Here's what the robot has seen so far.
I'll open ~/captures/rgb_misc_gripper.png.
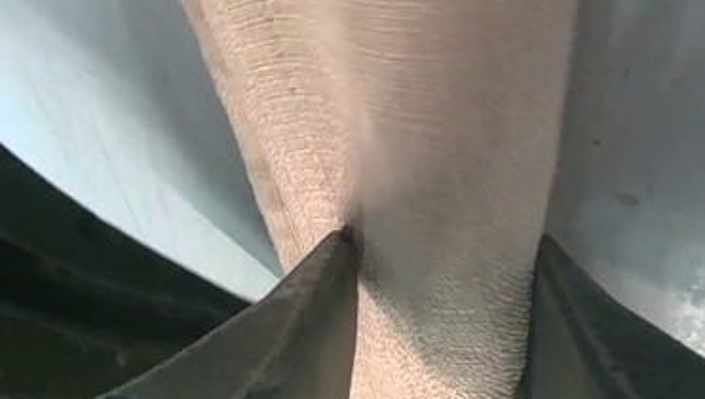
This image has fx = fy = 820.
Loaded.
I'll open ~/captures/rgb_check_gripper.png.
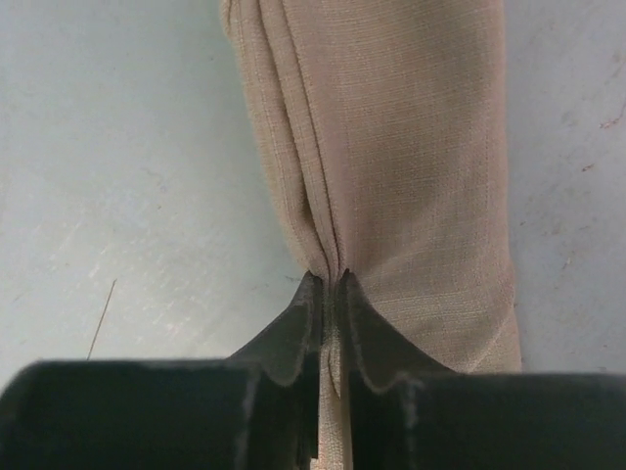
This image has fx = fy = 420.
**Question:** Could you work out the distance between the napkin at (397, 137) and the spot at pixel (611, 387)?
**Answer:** 127 millimetres.

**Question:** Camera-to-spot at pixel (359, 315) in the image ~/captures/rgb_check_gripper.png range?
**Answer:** 103 millimetres.

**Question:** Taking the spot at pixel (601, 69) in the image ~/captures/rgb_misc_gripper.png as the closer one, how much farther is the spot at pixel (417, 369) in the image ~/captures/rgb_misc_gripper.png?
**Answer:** 31 millimetres.

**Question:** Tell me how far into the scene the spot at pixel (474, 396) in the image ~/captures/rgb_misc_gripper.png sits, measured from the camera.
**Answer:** 146 millimetres.

